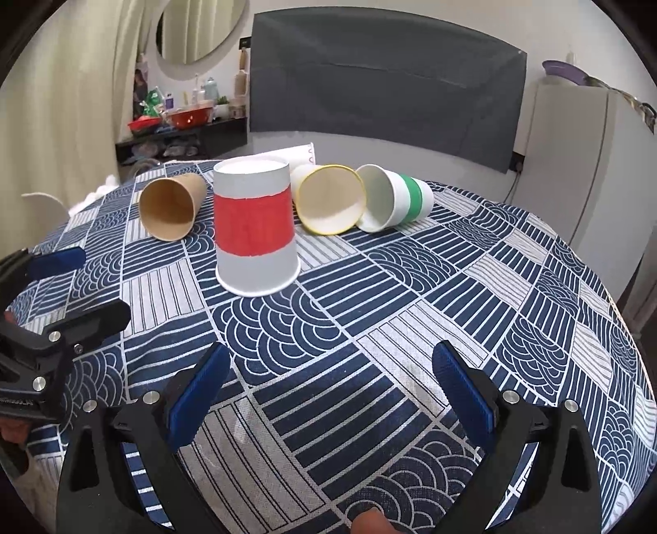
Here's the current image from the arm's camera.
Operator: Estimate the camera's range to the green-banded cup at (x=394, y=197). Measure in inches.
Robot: roughly 9.0 in
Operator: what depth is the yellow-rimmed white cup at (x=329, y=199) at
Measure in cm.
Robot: roughly 26.1 cm
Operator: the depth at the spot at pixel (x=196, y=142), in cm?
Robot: roughly 82.9 cm
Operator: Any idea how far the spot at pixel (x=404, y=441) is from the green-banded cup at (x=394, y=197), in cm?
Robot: roughly 20.3 cm
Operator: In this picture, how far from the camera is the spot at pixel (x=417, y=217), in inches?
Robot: roughly 10.9 in
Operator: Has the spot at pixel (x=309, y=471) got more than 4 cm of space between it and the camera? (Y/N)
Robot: Y
